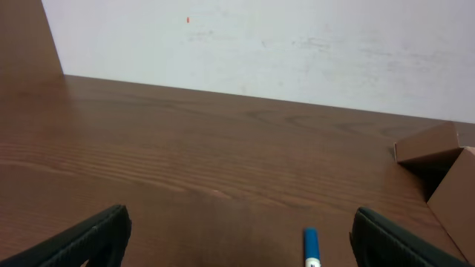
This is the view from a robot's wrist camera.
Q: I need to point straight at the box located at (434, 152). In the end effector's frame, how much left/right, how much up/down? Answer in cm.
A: The in-plane displacement from the gripper axis to the box located at (434, 152) amounts to 27.7 centimetres to the right and 10.0 centimetres down.
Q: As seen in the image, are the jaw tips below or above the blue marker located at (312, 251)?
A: In the image, the jaw tips are above the blue marker located at (312, 251).
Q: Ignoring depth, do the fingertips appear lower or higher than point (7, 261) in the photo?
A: The fingertips are higher in the photo.
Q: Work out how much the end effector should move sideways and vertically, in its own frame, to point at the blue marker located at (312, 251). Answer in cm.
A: Aligning the claw with the blue marker located at (312, 251) in the gripper's frame takes 7.9 centimetres to the right and 15.3 centimetres down.
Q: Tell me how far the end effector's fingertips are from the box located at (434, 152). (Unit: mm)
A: It's 369 millimetres.
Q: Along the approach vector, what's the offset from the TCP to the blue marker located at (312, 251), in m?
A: 0.104 metres ahead.
